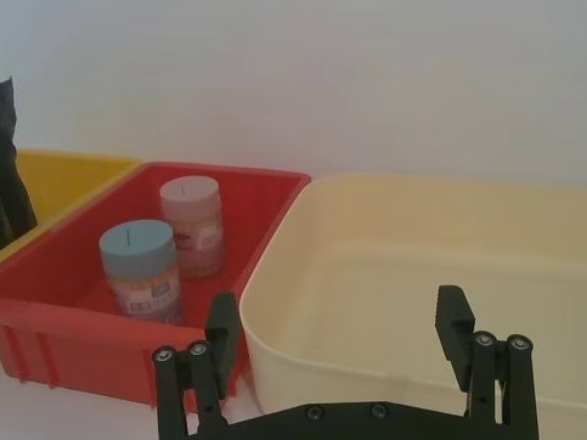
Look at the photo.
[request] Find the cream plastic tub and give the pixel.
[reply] (511, 258)
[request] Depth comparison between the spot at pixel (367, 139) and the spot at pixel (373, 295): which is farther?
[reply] the spot at pixel (367, 139)
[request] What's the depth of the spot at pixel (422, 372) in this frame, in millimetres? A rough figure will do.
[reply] approximately 333 millimetres
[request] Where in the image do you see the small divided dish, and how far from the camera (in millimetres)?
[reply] not visible
